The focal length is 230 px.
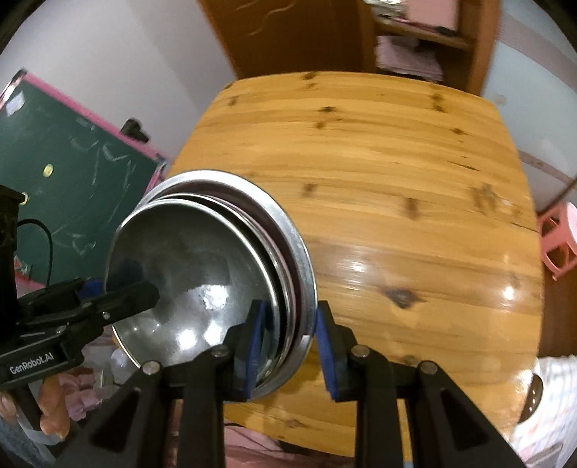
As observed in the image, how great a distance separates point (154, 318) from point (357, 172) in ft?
0.951

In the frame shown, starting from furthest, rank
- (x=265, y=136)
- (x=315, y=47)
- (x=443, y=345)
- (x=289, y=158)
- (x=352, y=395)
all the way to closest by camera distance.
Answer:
(x=315, y=47) > (x=265, y=136) > (x=289, y=158) > (x=443, y=345) > (x=352, y=395)

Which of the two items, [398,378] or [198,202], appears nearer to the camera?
[398,378]

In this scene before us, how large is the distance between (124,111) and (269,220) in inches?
40.18

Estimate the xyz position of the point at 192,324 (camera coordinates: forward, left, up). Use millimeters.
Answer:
(139, 65, -61)

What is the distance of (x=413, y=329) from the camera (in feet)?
0.687

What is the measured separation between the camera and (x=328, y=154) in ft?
1.069

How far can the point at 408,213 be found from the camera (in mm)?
262

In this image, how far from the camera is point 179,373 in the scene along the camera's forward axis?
6.2cm

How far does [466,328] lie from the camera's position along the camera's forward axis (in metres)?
0.190

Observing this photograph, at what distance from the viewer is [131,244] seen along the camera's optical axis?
0.401ft

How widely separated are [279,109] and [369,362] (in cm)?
43.8

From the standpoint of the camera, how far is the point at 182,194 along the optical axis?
0.123 metres

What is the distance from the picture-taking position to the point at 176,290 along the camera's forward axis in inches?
5.43

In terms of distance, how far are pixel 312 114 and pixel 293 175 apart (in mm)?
140

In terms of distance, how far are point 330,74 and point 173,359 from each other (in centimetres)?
55.7

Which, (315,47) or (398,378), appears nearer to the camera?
(398,378)

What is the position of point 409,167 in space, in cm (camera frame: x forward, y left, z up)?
(28.6, -17.0, 9.5)

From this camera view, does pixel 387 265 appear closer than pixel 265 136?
Yes

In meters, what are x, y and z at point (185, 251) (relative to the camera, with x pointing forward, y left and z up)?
(0.133, 0.064, -0.010)

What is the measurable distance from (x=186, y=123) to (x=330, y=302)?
1.220 m

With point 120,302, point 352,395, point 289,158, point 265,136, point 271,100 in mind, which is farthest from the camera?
point 271,100

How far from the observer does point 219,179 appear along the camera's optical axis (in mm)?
124
